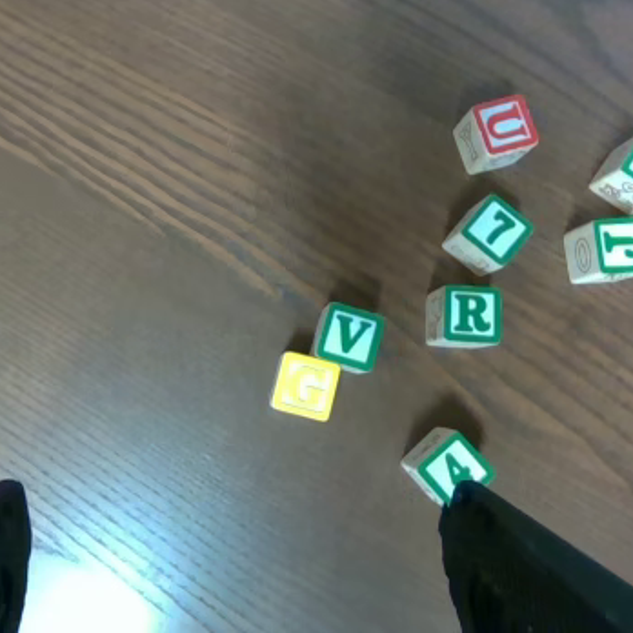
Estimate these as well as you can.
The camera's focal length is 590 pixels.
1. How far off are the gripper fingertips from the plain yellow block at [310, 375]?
213 mm
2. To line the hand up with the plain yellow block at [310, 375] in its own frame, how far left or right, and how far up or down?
41 mm right, 93 mm down
